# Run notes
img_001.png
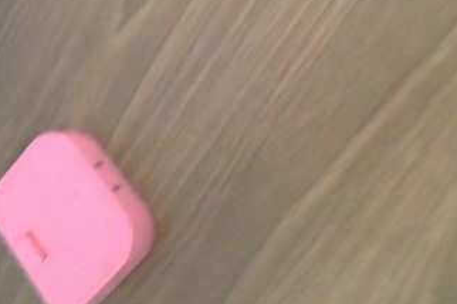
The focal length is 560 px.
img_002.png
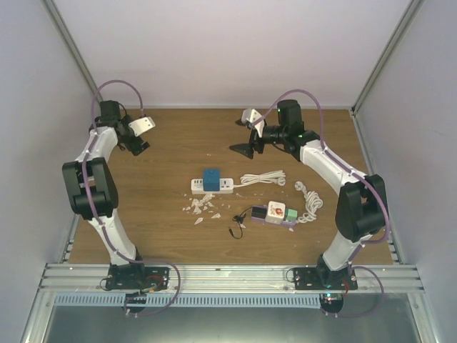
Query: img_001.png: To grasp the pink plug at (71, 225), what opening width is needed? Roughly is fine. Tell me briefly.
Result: A grasp on the pink plug at (71, 225) requires a jaw opening of about 6 cm.
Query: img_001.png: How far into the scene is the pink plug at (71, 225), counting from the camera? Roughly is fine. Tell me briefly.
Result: Seen from the camera, the pink plug at (71, 225) lies at a depth of 22 cm.
